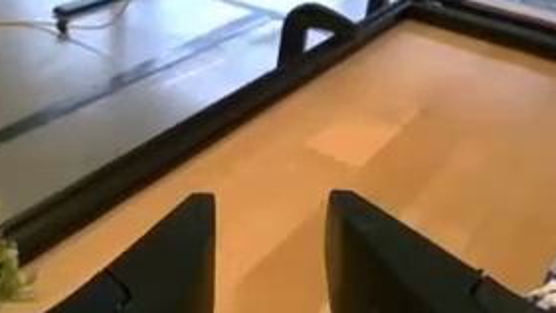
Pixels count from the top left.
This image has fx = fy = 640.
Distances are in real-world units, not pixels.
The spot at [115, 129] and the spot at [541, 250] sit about 1.87 m from each other.
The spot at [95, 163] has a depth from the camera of 1.96 m.
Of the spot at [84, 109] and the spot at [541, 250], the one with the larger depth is the spot at [84, 109].
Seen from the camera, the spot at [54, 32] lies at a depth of 2.77 m.
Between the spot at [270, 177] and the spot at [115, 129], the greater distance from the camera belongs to the spot at [115, 129].
